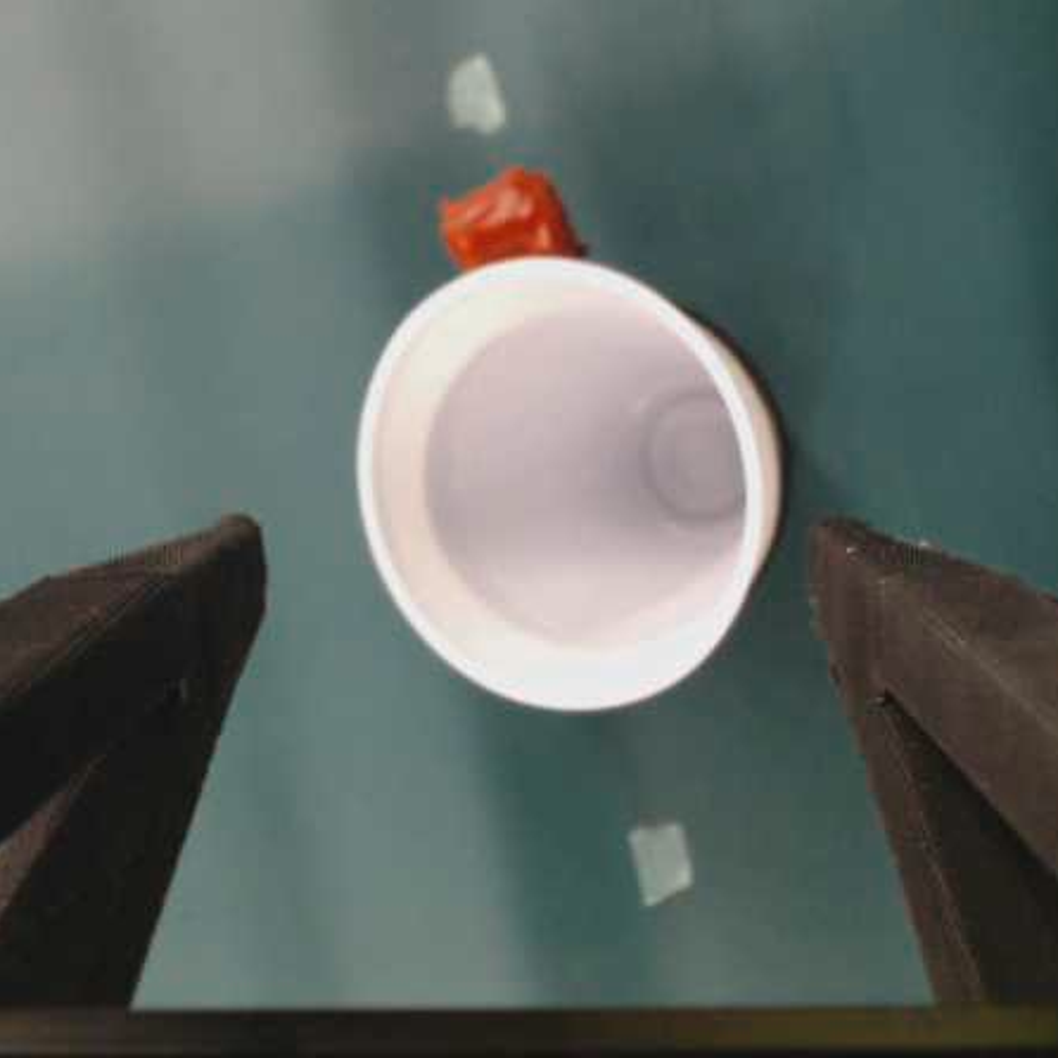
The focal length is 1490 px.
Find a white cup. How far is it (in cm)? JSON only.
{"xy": [570, 447], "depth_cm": 32.4}
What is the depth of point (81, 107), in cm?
36.1
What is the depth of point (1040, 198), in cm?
33.9
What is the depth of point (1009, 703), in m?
0.079
